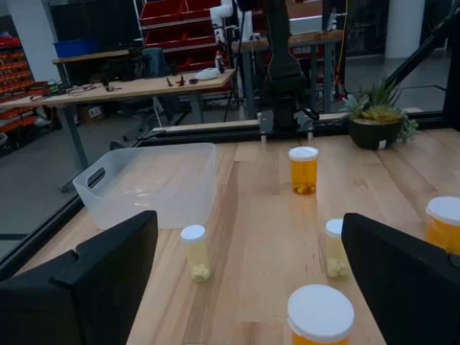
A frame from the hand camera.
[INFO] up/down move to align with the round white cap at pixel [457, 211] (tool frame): down by 79 mm
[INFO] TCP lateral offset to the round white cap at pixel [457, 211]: right by 212 mm
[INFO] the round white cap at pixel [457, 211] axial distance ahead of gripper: 173 mm
